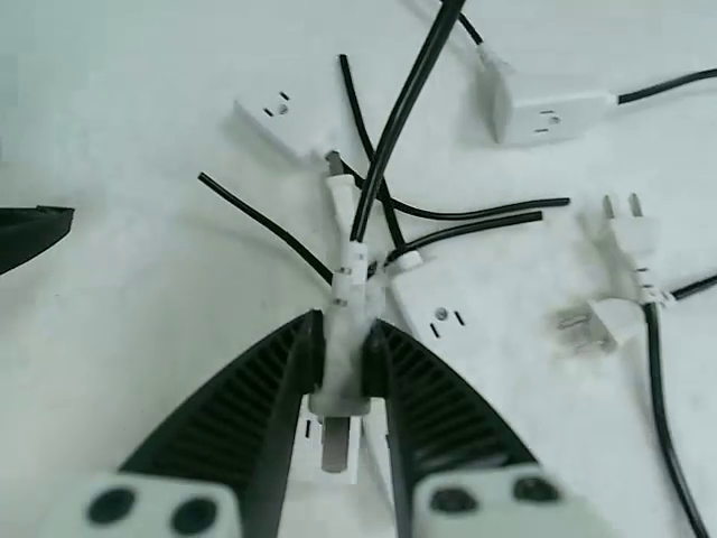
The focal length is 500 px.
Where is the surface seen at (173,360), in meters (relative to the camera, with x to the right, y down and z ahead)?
(-0.091, 0.042, 0.235)

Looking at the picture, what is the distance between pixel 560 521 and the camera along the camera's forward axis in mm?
70

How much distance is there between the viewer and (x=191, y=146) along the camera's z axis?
27.5cm

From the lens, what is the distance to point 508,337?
22.9 centimetres

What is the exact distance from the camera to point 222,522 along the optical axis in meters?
0.070

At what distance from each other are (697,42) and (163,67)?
0.993 ft

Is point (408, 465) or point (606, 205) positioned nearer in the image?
point (408, 465)

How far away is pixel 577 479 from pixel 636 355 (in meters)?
0.060

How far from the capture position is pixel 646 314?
219 mm

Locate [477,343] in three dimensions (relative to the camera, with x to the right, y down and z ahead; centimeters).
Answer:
(4.5, 3.1, 20.8)

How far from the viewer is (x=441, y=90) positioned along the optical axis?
0.915 feet

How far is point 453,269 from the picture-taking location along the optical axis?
24.2 centimetres

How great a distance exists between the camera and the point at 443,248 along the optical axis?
0.247 meters

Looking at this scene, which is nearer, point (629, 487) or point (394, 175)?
point (629, 487)

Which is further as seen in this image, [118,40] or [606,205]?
[118,40]

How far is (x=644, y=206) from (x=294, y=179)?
0.175m

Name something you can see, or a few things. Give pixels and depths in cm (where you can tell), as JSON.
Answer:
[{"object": "loose plug", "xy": [618, 231], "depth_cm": 23.5}, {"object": "cord", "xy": [393, 123]}, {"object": "corded socket", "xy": [548, 111], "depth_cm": 23.9}, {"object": "white plug", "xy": [340, 377], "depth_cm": 13.2}]

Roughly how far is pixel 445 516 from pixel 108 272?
23.1 cm
